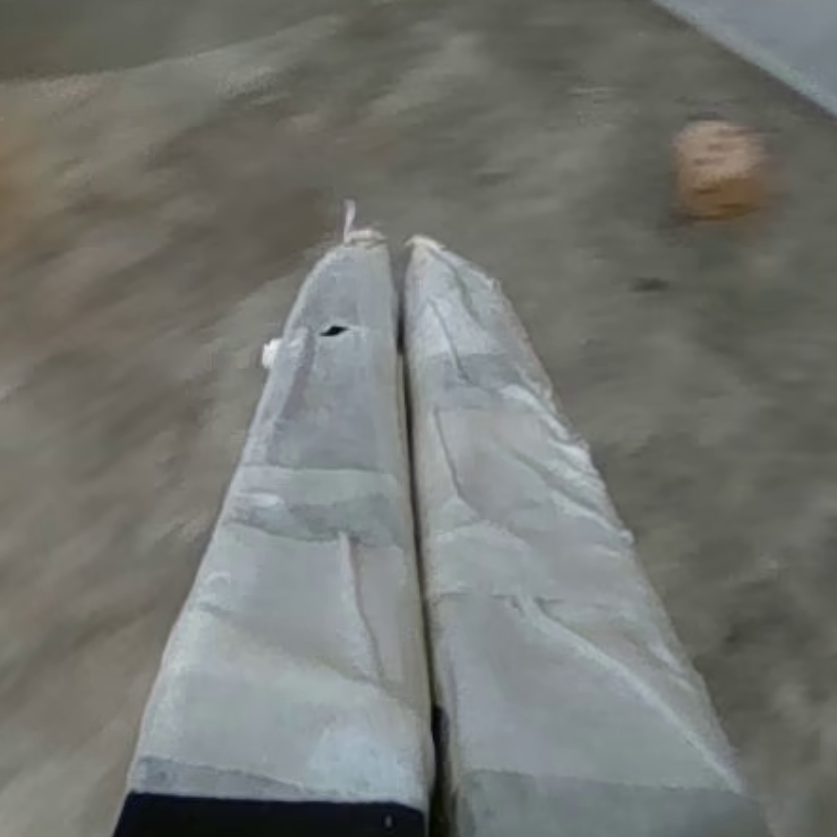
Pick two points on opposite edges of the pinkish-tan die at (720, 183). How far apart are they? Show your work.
Real span ~ 6.5 cm
Endpoints: (720, 121), (720, 218)
Span in pixels = 218 - 121 = 97 px
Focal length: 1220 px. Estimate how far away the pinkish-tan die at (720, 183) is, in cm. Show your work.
Depth = focal length * real span / span in pixels = 1220 * 6.5 / 97 = 81.8 cm
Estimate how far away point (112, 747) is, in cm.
68.8
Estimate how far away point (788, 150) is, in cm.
87.7
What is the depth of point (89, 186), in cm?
87.2
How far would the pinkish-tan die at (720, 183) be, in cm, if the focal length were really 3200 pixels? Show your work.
Depth = focal length * real span / span in pixels = 3200 * 6.5 / 97 = 214.4 cm
